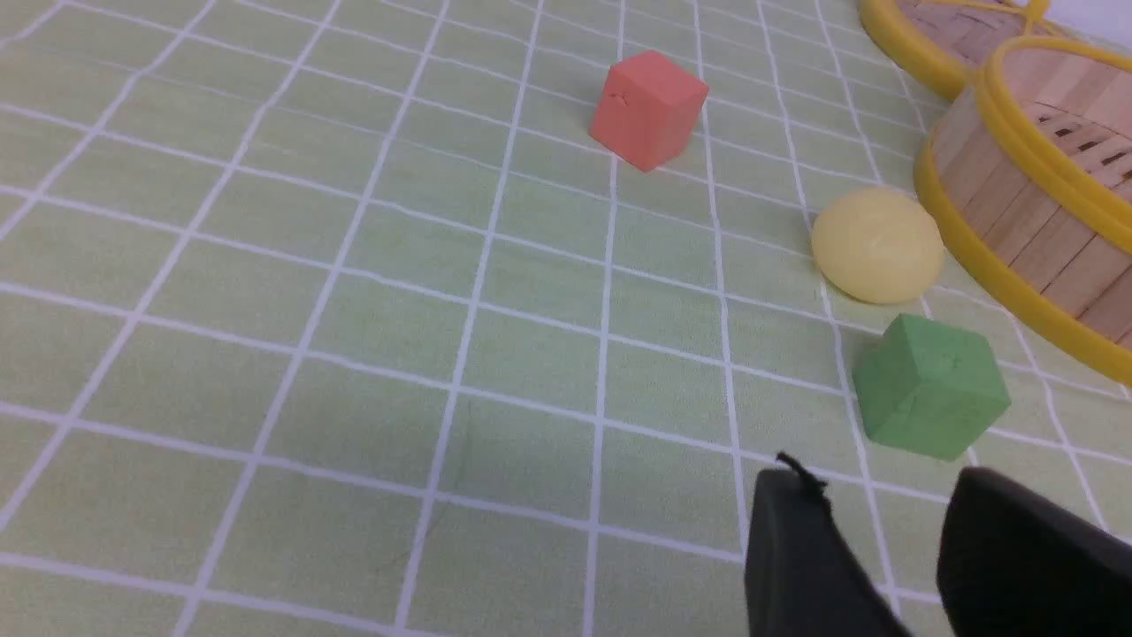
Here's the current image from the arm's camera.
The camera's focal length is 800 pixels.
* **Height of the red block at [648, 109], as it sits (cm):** 4
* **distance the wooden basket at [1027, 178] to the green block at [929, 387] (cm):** 15
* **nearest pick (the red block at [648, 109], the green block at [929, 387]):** green block
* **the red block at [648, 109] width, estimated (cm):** 5
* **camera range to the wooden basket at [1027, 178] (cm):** 36
